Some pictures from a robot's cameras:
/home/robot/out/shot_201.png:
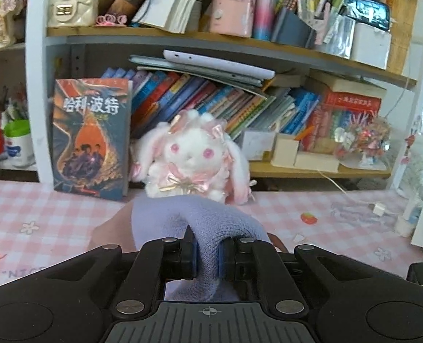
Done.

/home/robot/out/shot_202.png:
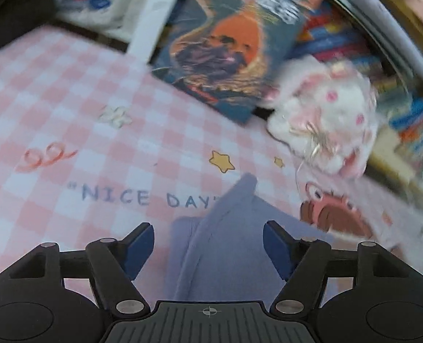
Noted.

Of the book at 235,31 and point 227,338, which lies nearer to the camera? Point 227,338 is closest.
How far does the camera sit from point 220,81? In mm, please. It's 369 mm away.
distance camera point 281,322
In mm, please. Somewhere near 55 mm.
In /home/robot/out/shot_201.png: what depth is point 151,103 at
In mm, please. About 564 mm from the camera.
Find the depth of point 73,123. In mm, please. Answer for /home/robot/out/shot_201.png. That's 463 mm.
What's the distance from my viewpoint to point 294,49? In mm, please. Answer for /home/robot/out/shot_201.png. Looks like 484 mm.
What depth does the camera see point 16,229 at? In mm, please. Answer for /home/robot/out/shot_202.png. Estimated at 162 mm.
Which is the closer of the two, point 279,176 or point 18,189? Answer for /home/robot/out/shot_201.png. Point 18,189.
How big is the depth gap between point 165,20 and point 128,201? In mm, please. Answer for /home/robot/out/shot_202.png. My estimate is 115 mm.
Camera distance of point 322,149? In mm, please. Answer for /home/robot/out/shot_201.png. Depth: 661 mm.
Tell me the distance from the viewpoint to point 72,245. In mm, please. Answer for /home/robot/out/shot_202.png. Around 181 mm.
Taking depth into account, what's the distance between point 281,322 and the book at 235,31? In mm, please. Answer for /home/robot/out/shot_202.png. Roughly 361 mm in a straight line.
